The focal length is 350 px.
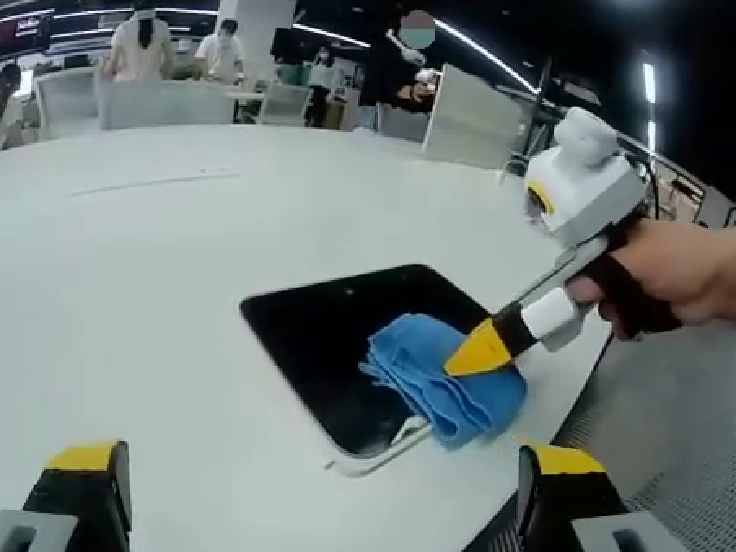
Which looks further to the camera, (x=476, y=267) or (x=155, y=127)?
(x=155, y=127)

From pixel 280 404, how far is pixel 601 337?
1.461 feet

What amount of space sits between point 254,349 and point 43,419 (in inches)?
6.48

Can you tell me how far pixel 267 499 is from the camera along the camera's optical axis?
0.481 ft

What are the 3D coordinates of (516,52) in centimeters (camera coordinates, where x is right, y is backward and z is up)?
(187.0, -325.4, 273.5)

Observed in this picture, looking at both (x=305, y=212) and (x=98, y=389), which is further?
(x=305, y=212)

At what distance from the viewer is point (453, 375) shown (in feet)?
0.74

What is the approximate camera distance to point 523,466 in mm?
90

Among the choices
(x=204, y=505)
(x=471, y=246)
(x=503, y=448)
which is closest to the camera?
(x=204, y=505)

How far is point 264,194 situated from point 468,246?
336 mm

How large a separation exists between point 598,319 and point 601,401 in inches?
8.65

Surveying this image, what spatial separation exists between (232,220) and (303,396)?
292 mm

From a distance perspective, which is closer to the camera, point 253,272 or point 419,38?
point 253,272

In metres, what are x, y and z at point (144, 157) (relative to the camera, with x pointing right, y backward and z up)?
(-0.505, -0.648, 0.298)

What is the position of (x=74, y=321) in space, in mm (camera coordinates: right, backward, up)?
(-237, -204, -29)

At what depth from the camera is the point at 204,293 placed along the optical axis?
27.7 cm

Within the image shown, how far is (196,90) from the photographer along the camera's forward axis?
38.98 inches

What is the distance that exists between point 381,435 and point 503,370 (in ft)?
0.33

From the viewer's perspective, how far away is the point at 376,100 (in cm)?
160.8

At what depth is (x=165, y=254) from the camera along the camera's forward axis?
316 millimetres

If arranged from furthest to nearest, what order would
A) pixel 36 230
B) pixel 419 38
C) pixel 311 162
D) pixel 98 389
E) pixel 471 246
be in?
pixel 419 38, pixel 311 162, pixel 471 246, pixel 36 230, pixel 98 389

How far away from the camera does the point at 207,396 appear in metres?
0.19

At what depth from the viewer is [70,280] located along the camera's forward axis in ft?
0.79
